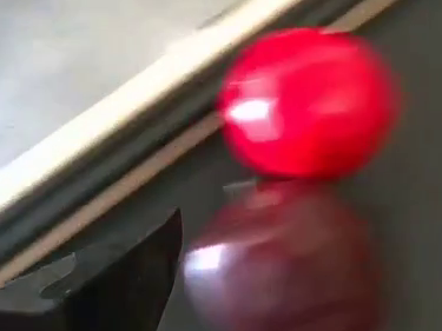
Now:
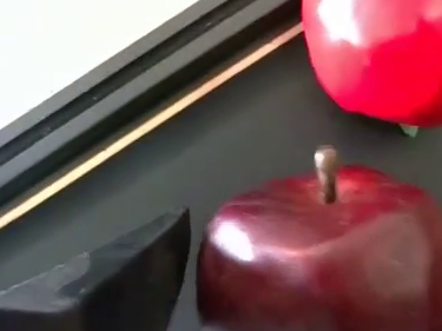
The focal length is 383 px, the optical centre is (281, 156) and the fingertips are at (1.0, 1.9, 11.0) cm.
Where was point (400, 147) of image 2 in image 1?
[321, 192]
